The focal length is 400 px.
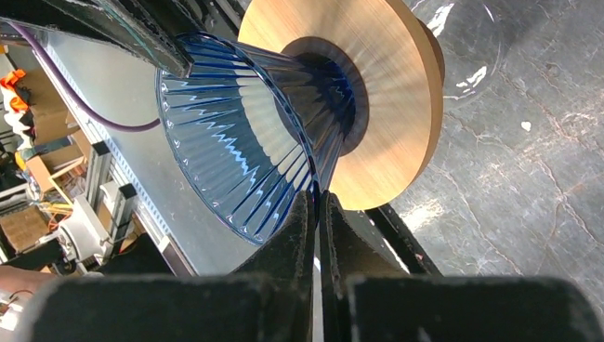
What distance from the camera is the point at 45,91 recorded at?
2737 mm

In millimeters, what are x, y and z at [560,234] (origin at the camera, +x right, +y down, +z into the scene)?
(189, 47, 283)

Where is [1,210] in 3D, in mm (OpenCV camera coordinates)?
(-2350, 306, 3259)

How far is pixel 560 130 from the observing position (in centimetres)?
25.5

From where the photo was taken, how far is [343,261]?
0.274ft

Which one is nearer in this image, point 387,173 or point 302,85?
point 302,85

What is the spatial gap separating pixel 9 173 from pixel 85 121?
11.123ft

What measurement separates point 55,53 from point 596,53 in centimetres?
94.9

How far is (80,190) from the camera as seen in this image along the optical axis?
9.882ft

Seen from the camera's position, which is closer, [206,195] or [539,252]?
[206,195]

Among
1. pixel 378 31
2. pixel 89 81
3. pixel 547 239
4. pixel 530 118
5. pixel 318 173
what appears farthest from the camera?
pixel 89 81

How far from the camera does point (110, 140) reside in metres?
0.823

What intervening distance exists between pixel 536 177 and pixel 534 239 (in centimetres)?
5.3

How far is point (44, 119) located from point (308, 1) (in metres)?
3.110

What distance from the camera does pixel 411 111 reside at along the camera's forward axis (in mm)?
162

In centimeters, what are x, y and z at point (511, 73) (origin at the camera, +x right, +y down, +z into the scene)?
(14.3, -6.6, 26.2)

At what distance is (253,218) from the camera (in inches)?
7.37

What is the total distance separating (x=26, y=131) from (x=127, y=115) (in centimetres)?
260.3

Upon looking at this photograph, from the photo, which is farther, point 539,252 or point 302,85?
point 539,252

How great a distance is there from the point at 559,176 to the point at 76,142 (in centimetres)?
347.2

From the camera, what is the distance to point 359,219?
422 millimetres

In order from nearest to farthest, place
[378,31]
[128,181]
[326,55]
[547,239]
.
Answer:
[378,31] < [326,55] < [547,239] < [128,181]

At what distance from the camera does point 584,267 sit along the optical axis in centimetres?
28.0
